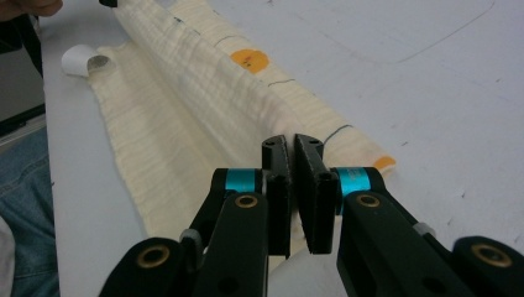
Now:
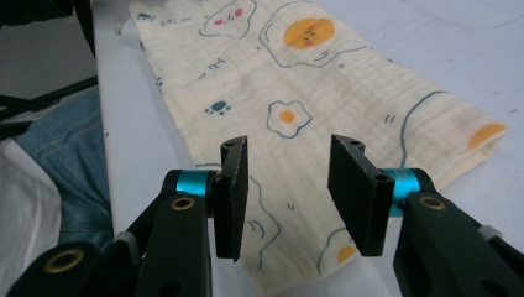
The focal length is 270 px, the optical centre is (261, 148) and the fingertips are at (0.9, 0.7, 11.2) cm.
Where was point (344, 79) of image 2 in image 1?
[276, 105]
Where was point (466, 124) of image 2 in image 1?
[370, 154]
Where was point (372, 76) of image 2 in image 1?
[299, 105]
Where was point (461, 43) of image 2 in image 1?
[373, 77]
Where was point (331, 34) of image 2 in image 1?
[265, 65]
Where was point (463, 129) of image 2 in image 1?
[367, 158]
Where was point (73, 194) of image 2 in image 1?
[31, 233]
